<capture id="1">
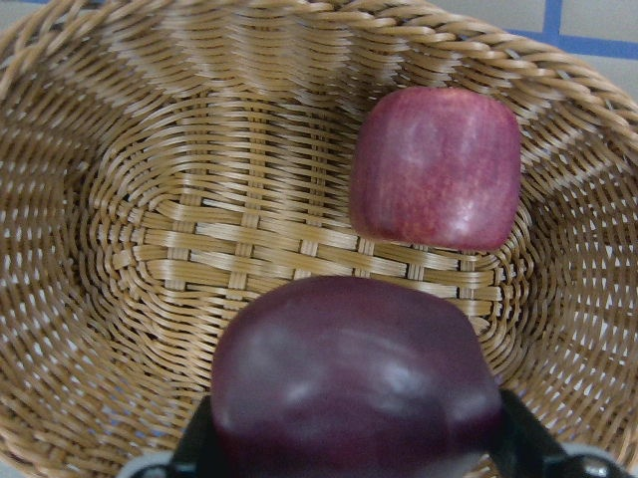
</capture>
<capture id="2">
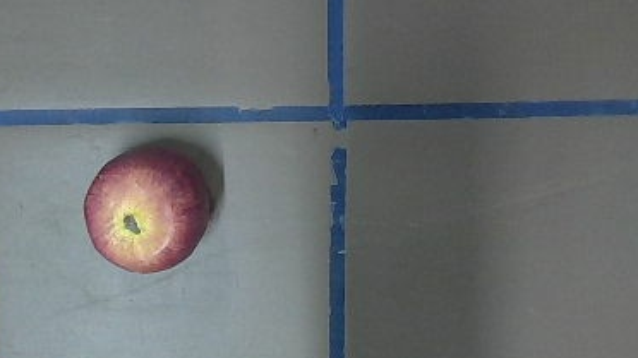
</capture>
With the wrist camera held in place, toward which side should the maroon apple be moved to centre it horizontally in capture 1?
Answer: Left
